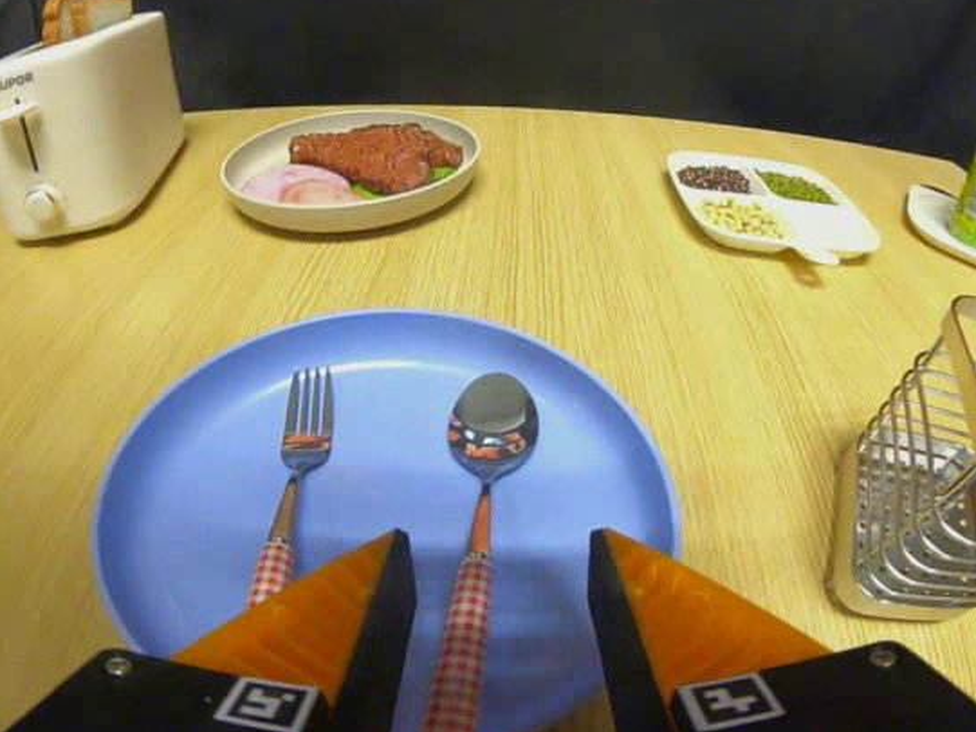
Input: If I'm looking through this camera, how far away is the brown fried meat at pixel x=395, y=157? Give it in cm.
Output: 41.9 centimeters
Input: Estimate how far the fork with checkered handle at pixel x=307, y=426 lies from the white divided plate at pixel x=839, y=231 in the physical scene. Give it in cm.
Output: 36.7 centimeters
